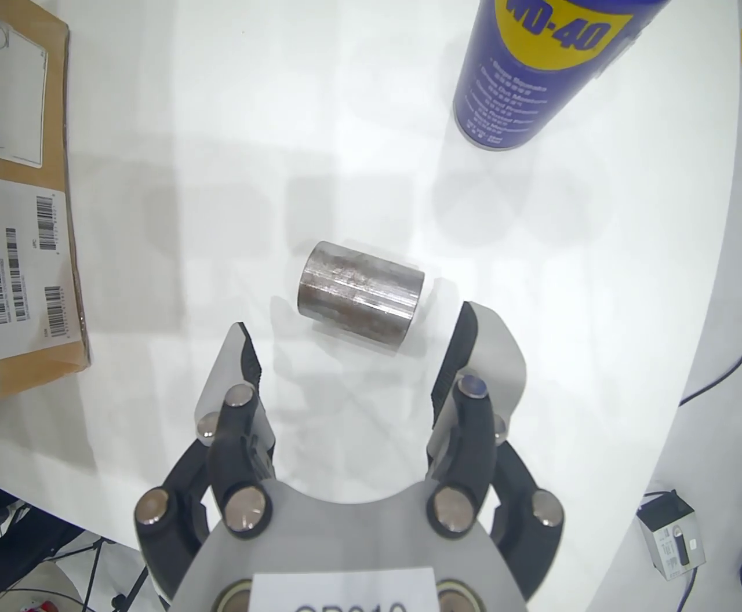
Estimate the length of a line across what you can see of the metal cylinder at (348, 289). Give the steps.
Actual size ≈ 5.1 cm
Edges: (301, 273), (414, 313)
Size in the image = √((414 - 301)² + (313 - 273)²) = 120 px
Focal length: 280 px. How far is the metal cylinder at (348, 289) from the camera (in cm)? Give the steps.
Depth = focal length · actual size / size in the image = 280 · 5.1 / 120 = 11.9 cm
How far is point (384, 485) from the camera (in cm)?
17.1
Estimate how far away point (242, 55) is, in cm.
14.1
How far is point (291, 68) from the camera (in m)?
0.138
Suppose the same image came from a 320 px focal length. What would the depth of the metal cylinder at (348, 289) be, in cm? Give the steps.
Depth = focal length · actual size / size in the image = 320 · 5.1 / 120 = 13.6 cm
